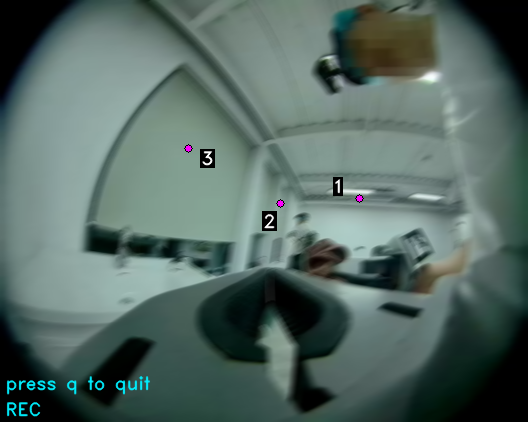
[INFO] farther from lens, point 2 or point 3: Point 2
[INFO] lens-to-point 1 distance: 3.48 meters
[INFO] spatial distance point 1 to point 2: 2.76 meters
